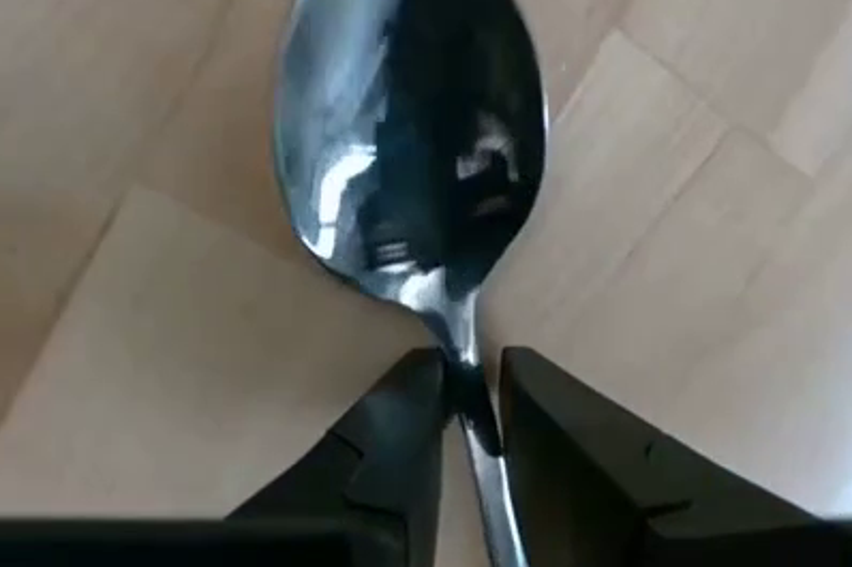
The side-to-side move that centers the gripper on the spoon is 0.008 metres to the left.
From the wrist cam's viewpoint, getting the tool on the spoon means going up.
